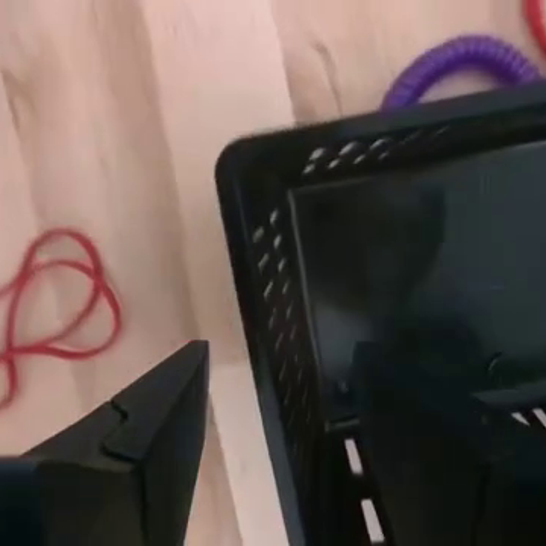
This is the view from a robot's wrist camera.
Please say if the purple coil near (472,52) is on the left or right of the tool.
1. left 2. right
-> 2
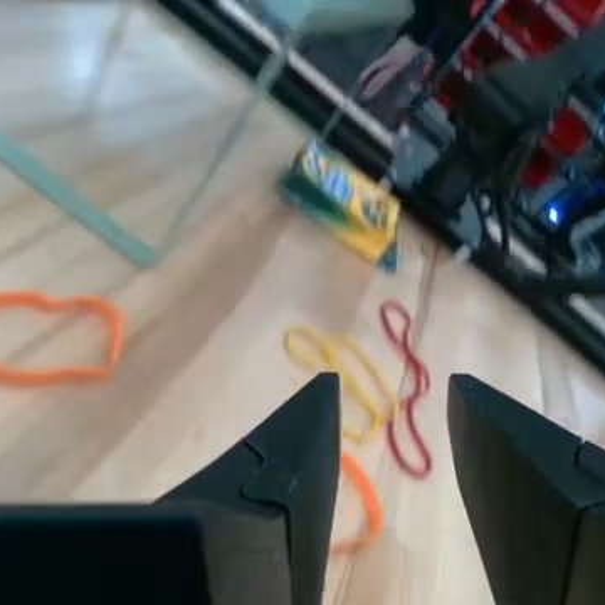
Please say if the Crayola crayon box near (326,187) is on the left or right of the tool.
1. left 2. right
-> 1
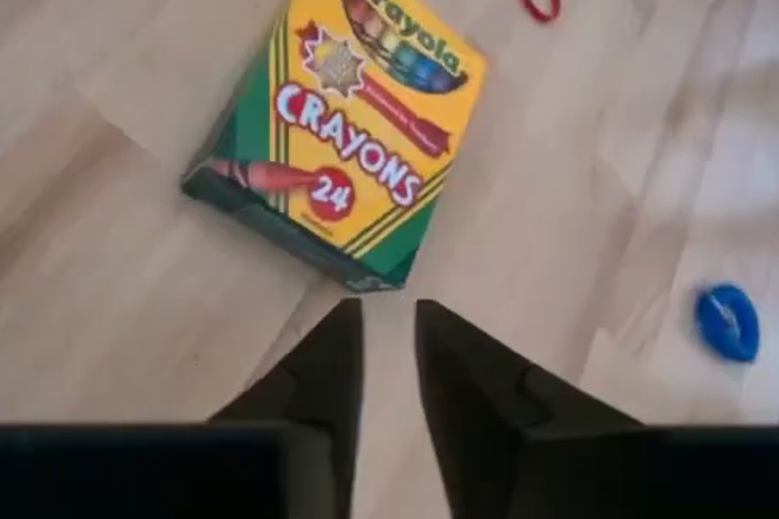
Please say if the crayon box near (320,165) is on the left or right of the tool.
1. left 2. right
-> 1
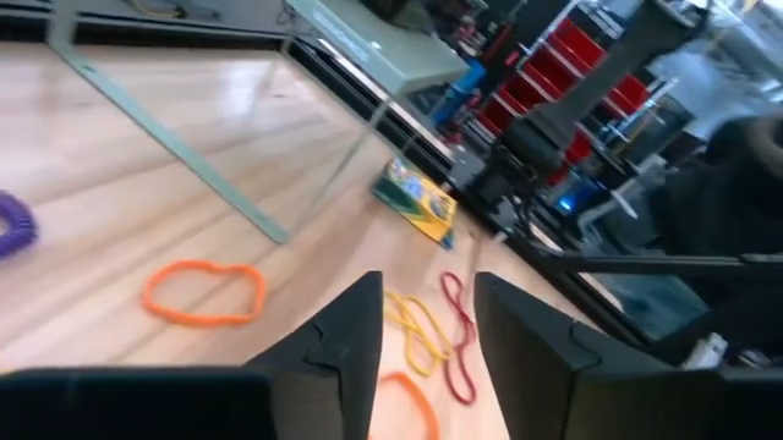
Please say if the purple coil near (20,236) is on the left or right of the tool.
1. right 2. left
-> 2
